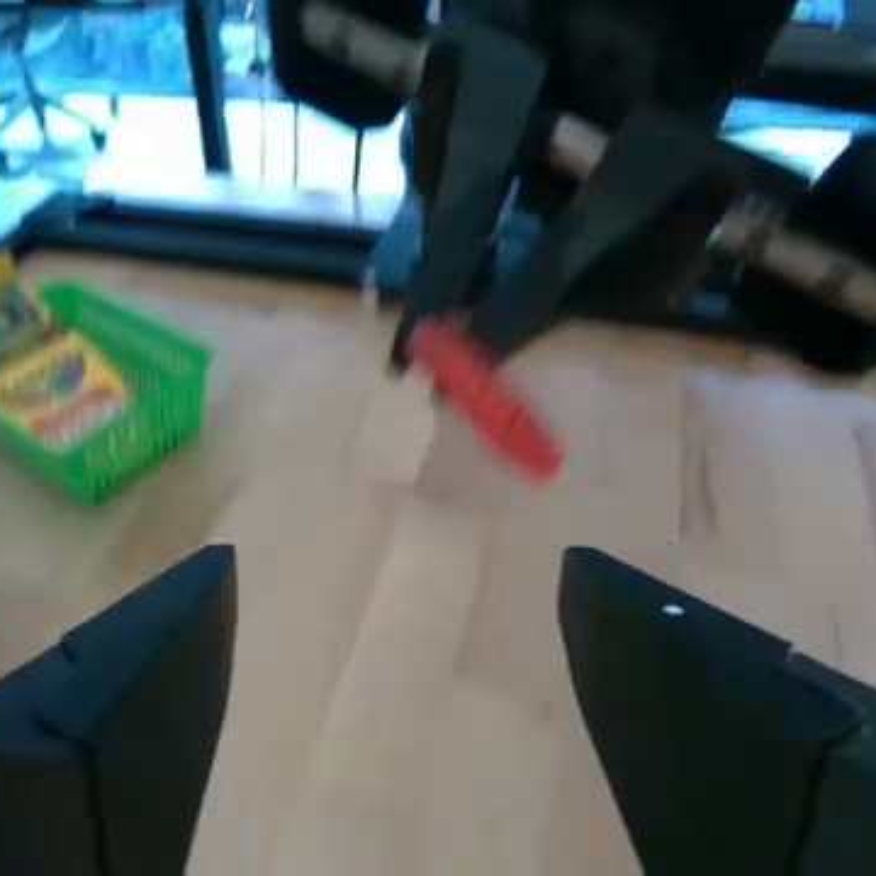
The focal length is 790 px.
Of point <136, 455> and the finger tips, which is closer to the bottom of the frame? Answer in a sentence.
The finger tips are nearer the bottom of the frame than point <136, 455>.
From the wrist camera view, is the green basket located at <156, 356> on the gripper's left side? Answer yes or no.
Yes
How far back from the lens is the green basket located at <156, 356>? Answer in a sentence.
The z-distance from the camera to the green basket located at <156, 356> is 19.0 inches.
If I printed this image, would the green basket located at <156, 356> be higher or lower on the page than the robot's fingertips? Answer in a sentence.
The green basket located at <156, 356> is higher in the image.
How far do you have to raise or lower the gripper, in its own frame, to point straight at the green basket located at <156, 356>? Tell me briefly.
The gripper should go 2.3 inches down.
